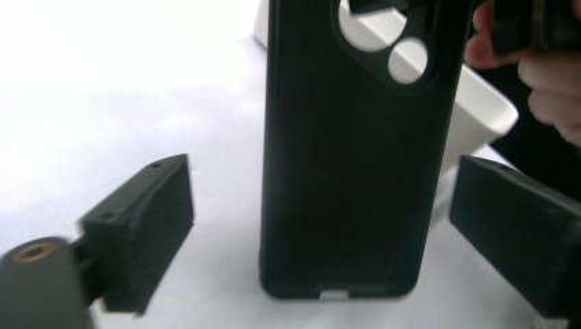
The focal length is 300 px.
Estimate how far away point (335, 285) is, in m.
0.144
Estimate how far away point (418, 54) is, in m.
0.312
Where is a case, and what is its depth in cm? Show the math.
Pixel: (343, 158)
Endpoints: (265, 145), (443, 152)
Apparent span = sqrt((443 - 265)^2 + (152 - 145)^2) = 178 px
Actual span ≈ 7.8 cm
Distance = focal length * actual span / apparent span = 300 * 7.8 / 178 = 13.1 cm
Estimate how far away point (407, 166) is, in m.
0.131
